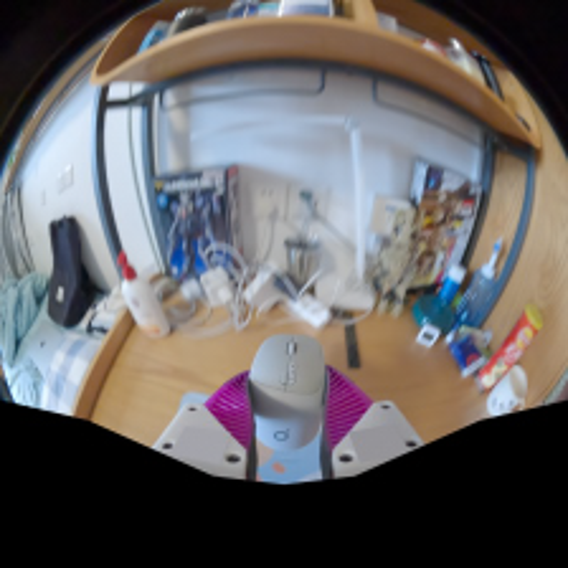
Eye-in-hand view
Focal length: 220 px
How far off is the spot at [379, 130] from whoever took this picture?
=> 37.0 cm
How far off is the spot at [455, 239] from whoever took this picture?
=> 42.5 cm
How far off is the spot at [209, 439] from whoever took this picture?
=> 7.0 cm
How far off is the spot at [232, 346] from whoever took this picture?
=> 42.3 cm
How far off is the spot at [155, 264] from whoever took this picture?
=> 60.5 cm
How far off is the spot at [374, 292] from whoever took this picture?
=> 51.7 cm
